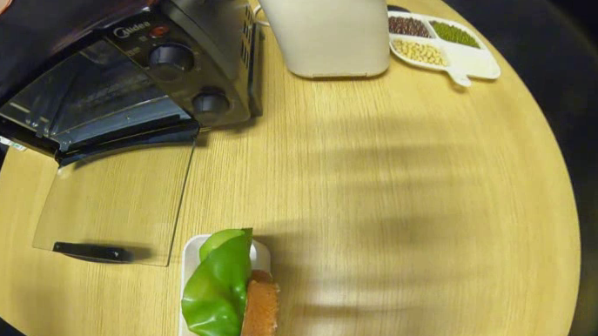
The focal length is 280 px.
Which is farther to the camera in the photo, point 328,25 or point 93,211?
point 93,211

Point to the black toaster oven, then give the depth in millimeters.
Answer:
(138, 69), 203 millimeters

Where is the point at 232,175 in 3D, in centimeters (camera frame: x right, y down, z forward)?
(-7.0, 0.8, 30.1)

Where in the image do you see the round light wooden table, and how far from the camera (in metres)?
(408, 251), 0.242 metres

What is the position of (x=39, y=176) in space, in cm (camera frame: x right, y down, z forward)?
(-46.7, -1.5, 36.7)

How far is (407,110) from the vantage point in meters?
0.309

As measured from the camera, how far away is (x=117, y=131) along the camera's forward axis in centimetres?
31.8

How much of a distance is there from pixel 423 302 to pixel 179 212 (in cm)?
27.3

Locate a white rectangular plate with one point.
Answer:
(188, 268)

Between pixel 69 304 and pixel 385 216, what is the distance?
419 millimetres

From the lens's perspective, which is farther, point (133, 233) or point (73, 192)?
point (73, 192)

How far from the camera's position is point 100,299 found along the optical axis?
0.820 feet

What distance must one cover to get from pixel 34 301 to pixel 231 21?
54.7 centimetres

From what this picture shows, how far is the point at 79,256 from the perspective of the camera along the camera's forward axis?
0.229 m

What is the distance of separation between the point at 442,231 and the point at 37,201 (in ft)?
1.957

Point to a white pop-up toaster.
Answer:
[323, 11]

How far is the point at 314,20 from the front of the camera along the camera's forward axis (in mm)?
245

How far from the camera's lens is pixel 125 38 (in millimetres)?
167

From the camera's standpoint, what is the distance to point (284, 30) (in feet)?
0.896

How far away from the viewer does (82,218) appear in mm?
305
